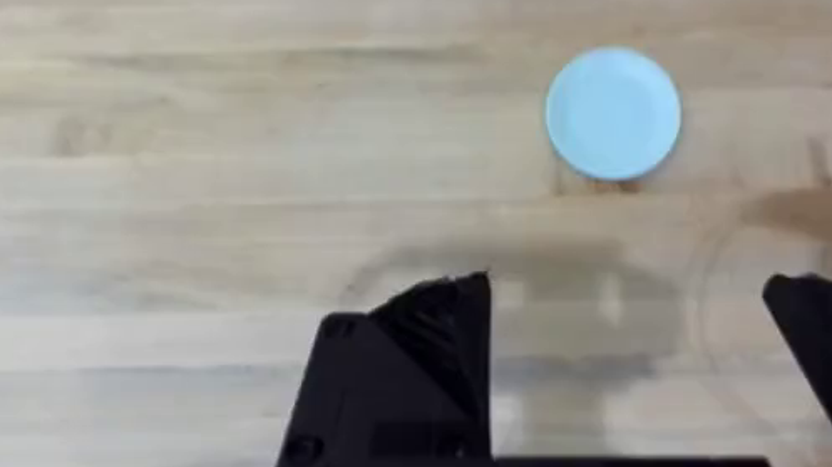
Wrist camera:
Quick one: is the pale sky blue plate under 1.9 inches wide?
No
